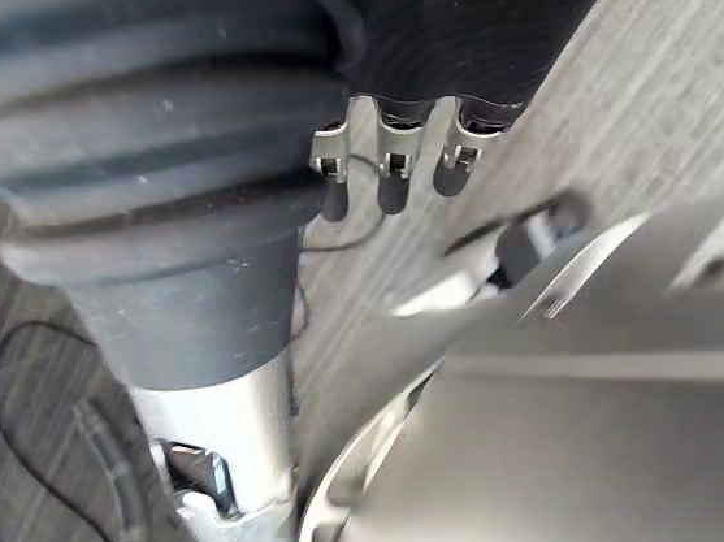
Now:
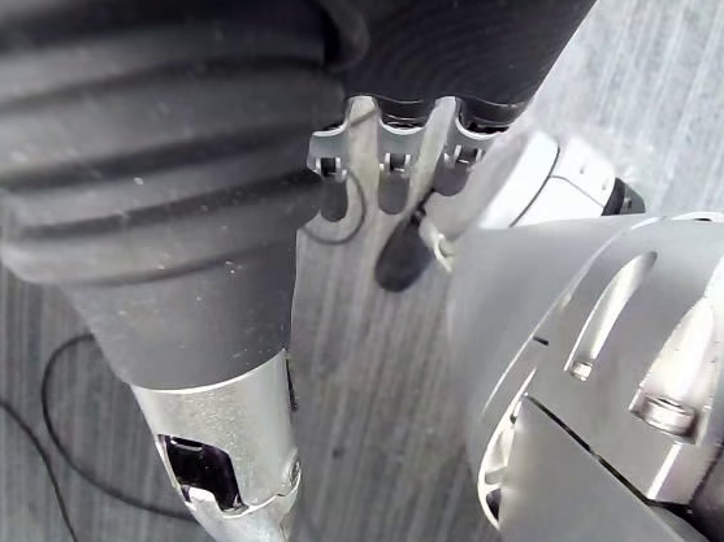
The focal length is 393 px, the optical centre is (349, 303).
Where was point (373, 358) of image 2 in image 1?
hidden
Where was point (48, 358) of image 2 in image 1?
[10, 327]
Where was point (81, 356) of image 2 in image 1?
[37, 337]
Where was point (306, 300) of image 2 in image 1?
hidden
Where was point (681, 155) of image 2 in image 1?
hidden
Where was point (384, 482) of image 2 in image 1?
out of view
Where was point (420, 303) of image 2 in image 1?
[330, 417]
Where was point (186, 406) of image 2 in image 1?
on the gripper
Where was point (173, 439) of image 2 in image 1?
on the gripper
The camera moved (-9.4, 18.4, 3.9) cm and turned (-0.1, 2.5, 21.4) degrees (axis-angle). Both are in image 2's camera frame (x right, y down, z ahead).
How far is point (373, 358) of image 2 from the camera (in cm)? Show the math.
Match in image 1: hidden, so can't triangulate
Depth ≈ 60.5 cm
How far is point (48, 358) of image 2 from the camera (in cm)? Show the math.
Match in image 1: (10, 327)
Lens distortion: small
With the camera's turn undone = (10, 327) rotated by (0.1, -2.5, -21.4) degrees = (13, 457)
Shift in y = 457 − 358 = 99 px
Pixels from centre = 457 − 303 = 154 px
Depth = (focal length × move down − pixels from centre × move ahead) ÷ shift = (393 × 18.4 − 154 × 3.9) ÷ 99 = (7231.2 − 600.6) ÷ 99 = 6630.6 ÷ 99 = 67.0 cm
